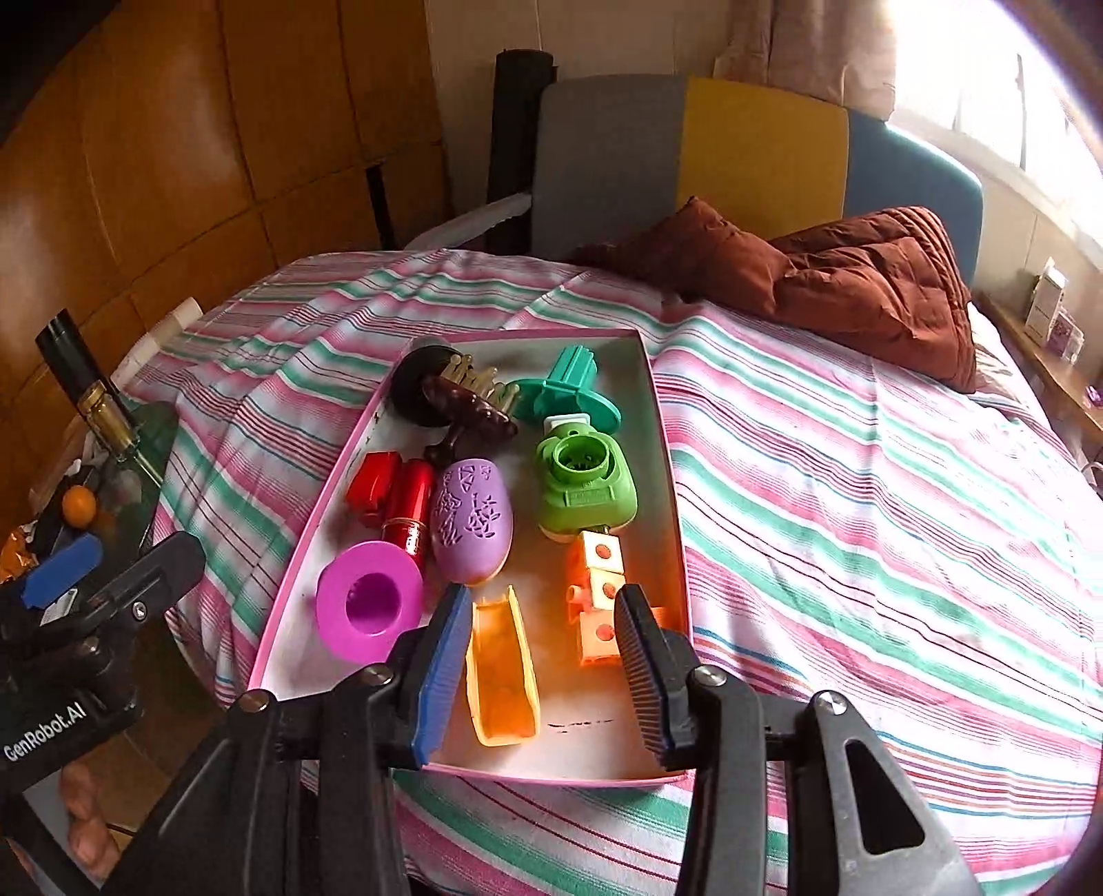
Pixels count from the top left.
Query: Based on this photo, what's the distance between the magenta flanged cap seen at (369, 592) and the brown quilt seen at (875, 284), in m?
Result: Around 0.543 m
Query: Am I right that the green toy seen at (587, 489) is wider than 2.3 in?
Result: No
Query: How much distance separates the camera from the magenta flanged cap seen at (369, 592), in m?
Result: Around 0.181 m
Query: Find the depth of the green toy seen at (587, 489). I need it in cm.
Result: Around 19.6 cm
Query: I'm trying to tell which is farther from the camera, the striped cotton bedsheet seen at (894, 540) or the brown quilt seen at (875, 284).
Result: The brown quilt
